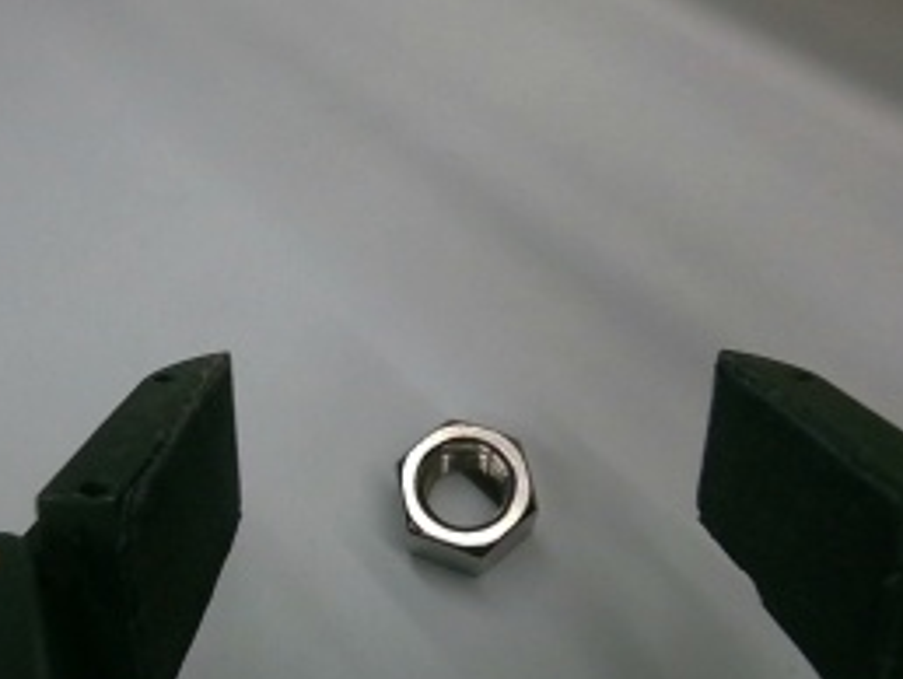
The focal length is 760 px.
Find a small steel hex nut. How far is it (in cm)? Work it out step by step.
Location: (463, 449)
Endpoints: (458, 420), (479, 573)
Apparent span = sqrt((479 - 458)^2 + (573 - 420)^2) = 154 px
Physical span ≈ 2.5 cm
Distance from the camera = focal length * physical span / apparent span = 760 * 2.5 / 154 = 12.3 cm
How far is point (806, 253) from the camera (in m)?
0.149
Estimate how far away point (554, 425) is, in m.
0.134
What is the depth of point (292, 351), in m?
0.144
